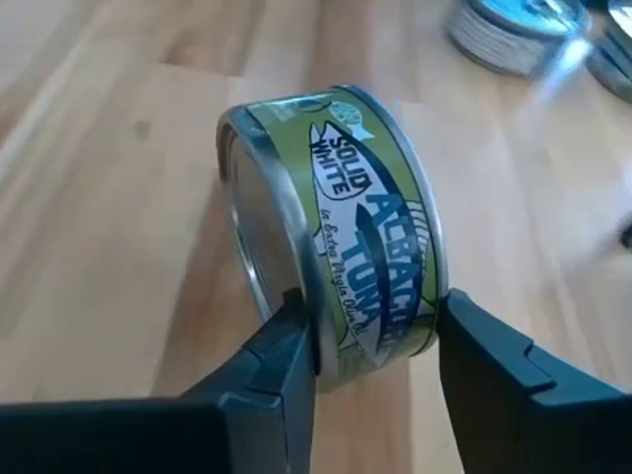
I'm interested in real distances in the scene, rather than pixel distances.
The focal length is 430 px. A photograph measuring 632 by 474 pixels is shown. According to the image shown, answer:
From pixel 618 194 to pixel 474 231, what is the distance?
0.100m

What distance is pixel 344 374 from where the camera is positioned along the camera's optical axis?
0.099m

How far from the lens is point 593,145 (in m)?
0.246

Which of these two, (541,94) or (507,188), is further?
(541,94)

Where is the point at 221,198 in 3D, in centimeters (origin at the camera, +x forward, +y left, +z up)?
(18.4, 4.0, 1.6)

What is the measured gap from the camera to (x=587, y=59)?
297 millimetres

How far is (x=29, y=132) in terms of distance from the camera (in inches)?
7.39

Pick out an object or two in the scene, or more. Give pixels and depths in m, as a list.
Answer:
- green-label tin [340,231]: 0.087 m

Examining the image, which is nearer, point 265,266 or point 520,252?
point 265,266

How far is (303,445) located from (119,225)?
12.2 centimetres

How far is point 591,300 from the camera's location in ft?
0.601

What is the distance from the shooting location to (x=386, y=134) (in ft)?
0.314

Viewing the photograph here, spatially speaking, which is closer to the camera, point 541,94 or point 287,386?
point 287,386

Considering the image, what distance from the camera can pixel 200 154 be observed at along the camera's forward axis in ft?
0.641

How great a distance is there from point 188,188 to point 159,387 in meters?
0.082

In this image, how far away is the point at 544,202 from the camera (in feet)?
0.699

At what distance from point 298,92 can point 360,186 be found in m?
0.157

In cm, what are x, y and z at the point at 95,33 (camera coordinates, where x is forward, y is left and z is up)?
(23.1, 11.6, 10.7)
